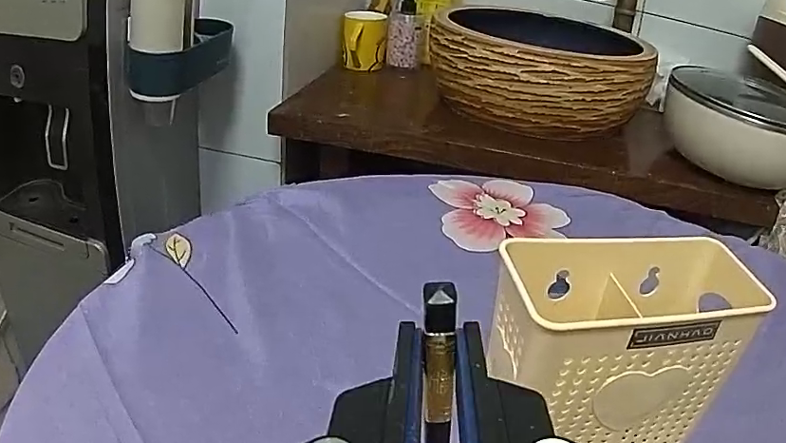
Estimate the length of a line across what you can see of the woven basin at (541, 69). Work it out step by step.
Physical size ≈ 34.3 cm
Edge pixels: (429, 53), (647, 96)
Apparent size = sqrt((647 - 429)^2 + (96 - 53)^2) = 222 px
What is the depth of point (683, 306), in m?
0.331
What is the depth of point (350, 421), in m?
0.091
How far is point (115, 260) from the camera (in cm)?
78.1
